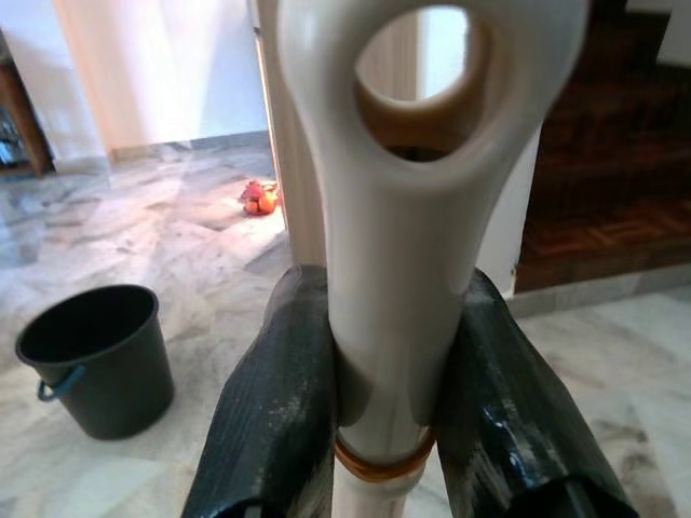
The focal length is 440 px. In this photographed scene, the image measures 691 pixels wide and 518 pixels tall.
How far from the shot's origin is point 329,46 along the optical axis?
0.053 meters

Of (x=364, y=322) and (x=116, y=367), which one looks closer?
(x=364, y=322)

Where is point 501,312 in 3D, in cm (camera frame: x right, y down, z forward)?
(2.6, 1.0, 7.6)

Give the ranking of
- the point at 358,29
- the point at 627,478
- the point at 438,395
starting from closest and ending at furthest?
the point at 358,29
the point at 438,395
the point at 627,478

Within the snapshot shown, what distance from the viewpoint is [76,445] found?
3.260 feet

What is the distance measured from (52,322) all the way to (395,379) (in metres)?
1.164

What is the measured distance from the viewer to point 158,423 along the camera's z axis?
3.370 feet

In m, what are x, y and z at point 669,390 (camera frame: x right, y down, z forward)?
(0.750, 0.314, 1.026)

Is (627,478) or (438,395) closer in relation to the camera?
(438,395)

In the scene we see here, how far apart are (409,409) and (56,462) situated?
3.855 ft

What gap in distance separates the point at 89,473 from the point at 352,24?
1.144 m

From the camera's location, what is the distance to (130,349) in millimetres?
897

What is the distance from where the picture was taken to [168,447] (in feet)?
3.181

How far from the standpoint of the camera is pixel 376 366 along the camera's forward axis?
0.070 m

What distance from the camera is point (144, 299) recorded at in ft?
3.439

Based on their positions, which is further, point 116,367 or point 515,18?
point 116,367

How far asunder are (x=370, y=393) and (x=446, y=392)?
12mm

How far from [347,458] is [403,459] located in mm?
11

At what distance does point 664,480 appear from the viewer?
86.5 centimetres

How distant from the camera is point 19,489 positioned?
35.97 inches

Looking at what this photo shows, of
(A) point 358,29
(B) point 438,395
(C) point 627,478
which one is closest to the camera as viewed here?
(A) point 358,29

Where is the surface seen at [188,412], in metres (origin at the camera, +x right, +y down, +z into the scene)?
(-0.383, 0.376, 1.051)
